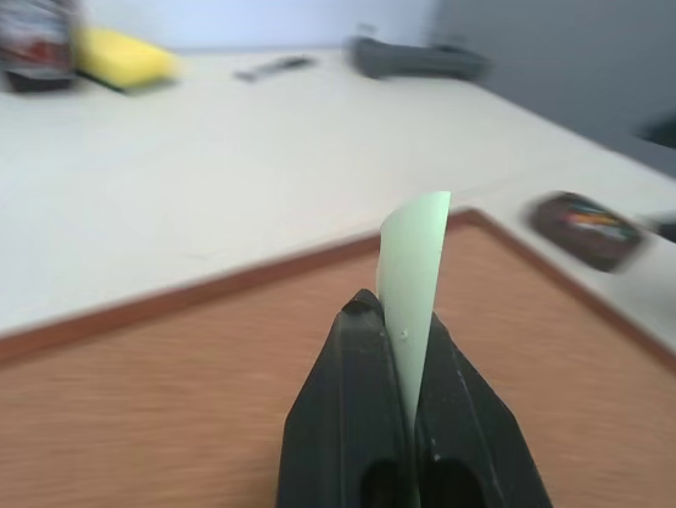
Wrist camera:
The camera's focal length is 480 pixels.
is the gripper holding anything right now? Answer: Yes, it's pinching a thin pale green piece that looks like paper.
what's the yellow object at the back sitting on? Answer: The white surface.
For the log: distance between the surface at 391,290 and the spot located at 590,216? Answer: Approx. 40.9 cm.
what is distance between the pale green note located at 420,257 and the surface at 523,264 Answer: Approx. 30.2 cm.
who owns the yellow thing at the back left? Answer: Can't tell from a photo.
